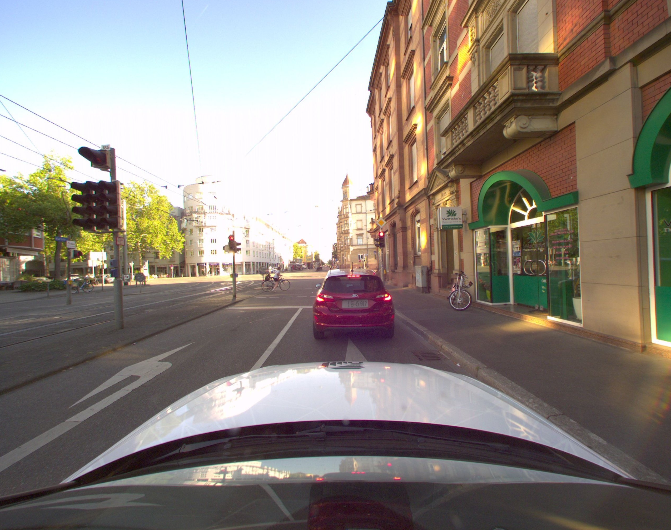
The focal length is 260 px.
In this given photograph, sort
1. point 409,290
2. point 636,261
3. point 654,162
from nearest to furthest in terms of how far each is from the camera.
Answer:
point 654,162
point 636,261
point 409,290

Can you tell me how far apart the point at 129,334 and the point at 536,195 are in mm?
9244

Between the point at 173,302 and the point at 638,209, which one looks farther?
the point at 173,302

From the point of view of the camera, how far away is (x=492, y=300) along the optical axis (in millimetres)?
7219

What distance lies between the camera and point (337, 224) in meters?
78.9

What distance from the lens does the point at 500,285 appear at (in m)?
7.29

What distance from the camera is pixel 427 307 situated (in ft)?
26.9

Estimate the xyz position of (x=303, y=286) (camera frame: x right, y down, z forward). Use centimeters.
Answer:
(-244, 157, 1920)

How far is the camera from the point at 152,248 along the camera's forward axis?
200 ft

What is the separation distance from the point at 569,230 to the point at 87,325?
11.6m

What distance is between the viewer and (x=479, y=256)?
8001 millimetres

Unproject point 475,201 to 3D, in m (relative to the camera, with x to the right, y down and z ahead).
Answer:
(4.23, -1.89, 7.65)

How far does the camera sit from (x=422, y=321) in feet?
21.2

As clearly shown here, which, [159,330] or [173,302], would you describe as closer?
[159,330]

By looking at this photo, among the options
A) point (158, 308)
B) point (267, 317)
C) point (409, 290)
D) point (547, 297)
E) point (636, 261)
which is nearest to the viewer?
point (636, 261)

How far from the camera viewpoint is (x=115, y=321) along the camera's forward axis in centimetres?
724

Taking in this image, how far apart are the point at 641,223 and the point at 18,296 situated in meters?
31.7

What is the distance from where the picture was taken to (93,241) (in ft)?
119

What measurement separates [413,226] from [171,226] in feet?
212

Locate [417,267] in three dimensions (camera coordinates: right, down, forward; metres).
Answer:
(3.96, 0.12, 12.24)

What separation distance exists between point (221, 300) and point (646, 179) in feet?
41.8

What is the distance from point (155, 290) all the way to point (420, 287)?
19651 mm

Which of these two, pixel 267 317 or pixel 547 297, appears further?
pixel 267 317
